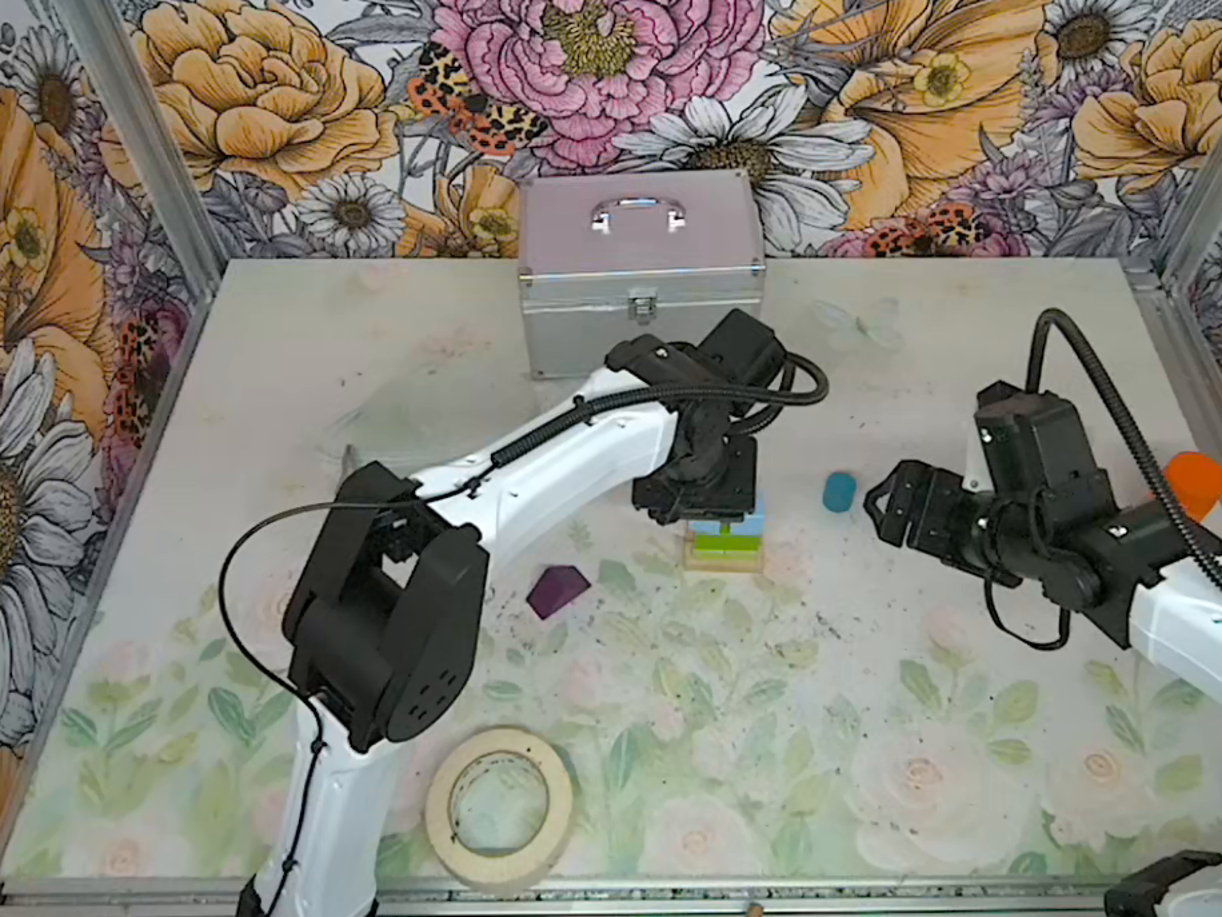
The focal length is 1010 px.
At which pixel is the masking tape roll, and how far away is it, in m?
(474, 866), 0.777 m
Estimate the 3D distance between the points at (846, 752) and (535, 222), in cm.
58.8
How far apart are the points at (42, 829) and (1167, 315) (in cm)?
127.0
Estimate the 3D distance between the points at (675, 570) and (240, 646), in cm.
52.2
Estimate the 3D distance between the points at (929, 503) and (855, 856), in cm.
30.1
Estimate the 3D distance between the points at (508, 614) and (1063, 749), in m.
0.504
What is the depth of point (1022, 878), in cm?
81.1
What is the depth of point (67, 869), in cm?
80.2
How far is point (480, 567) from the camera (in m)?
0.510
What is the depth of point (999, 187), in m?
1.195
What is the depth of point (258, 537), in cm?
49.8
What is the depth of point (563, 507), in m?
0.601
